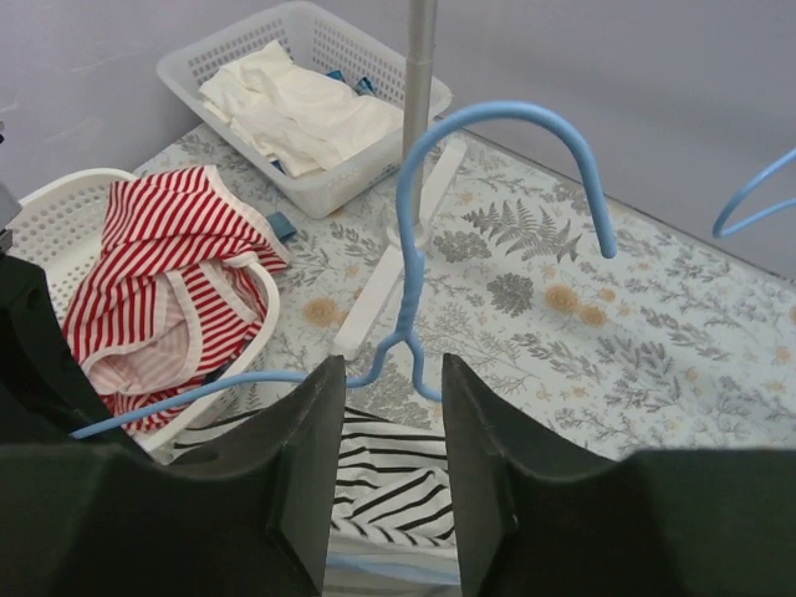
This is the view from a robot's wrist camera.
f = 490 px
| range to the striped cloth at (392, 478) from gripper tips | 35.8 centimeters |
